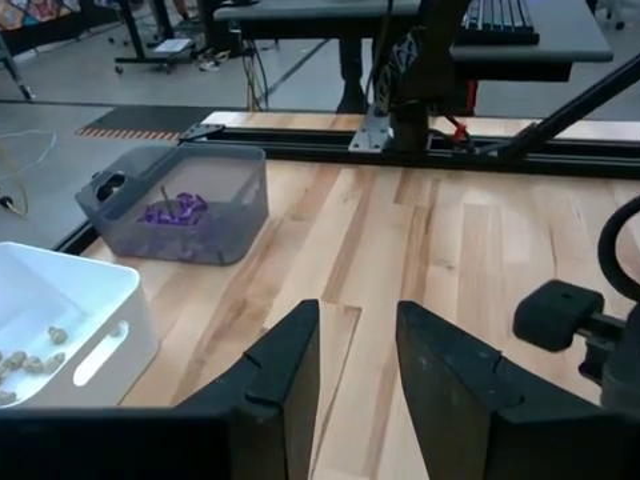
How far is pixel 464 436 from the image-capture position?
6.8cm

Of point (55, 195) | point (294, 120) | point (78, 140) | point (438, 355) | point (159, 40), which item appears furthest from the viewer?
point (159, 40)

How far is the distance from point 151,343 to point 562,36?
0.895 meters

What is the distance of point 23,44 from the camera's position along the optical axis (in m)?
4.803

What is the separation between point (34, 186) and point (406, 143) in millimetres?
2667

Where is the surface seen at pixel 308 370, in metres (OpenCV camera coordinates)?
(-0.002, 0.023, 0.077)

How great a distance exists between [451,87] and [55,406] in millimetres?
524

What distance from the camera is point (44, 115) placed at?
11.462 feet

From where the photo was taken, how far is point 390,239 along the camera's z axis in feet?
1.622

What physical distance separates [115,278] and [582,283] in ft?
1.429

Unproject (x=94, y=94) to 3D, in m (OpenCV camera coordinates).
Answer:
(-1.993, -1.288, 3.793)

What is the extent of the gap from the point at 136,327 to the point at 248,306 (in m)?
0.111

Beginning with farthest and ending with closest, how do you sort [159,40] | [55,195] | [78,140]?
[159,40] → [78,140] → [55,195]

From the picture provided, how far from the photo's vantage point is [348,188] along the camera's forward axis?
59.0 cm

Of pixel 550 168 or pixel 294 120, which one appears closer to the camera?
pixel 550 168

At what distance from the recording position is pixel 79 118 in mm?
3364

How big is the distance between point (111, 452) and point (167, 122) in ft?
11.068

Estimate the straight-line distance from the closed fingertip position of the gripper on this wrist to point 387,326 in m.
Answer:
0.298

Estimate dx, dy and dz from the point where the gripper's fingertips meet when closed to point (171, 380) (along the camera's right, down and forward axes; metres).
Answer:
(-0.139, 0.102, 0.262)

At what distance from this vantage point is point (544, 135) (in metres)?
0.542

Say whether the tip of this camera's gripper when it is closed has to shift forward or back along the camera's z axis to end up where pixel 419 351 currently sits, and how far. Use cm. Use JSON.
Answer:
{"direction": "back", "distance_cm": 2.4}

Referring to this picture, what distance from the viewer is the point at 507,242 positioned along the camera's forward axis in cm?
47.3

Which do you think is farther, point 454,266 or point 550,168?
point 550,168

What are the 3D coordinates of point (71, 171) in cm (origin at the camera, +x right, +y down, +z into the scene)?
(-154.1, -42.6, 266.3)

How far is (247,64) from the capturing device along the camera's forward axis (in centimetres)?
111.2

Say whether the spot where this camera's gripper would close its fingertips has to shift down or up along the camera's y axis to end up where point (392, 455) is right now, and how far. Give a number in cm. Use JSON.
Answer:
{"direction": "down", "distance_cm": 13.2}
